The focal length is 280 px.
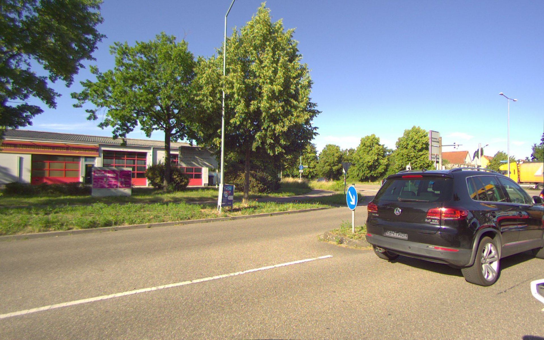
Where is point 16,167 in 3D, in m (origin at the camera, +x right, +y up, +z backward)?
(-21.81, 0.34, -23.57)

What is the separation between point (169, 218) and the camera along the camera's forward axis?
9834mm

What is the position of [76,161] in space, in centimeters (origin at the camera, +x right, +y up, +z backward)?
(-1843, 92, -2605)

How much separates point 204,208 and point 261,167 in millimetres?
12004

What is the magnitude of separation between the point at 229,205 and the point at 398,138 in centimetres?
5950

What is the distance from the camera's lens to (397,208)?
4396 millimetres

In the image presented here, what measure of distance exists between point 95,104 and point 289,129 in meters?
11.9

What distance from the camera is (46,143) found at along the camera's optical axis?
2465cm

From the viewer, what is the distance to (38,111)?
52.4 feet

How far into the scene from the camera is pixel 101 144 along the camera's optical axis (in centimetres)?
2694

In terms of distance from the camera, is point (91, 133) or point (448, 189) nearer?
point (448, 189)

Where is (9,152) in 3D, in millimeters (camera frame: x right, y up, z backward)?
(-22145, 1538, -23382)

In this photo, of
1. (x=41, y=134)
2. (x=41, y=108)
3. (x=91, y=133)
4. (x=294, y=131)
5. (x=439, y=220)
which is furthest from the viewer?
(x=91, y=133)

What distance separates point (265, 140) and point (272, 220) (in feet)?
13.6

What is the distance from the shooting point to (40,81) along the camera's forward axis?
970 cm

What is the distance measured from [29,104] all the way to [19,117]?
3.07 ft

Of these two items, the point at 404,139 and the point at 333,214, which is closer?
the point at 333,214

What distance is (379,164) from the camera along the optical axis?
68.0m

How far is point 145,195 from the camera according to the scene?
16.6 m

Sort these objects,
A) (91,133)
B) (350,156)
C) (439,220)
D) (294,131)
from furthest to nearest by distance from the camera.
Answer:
1. (350,156)
2. (91,133)
3. (294,131)
4. (439,220)

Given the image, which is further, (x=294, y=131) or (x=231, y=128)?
(x=294, y=131)

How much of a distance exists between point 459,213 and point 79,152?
3029 centimetres

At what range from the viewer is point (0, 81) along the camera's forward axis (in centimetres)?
807
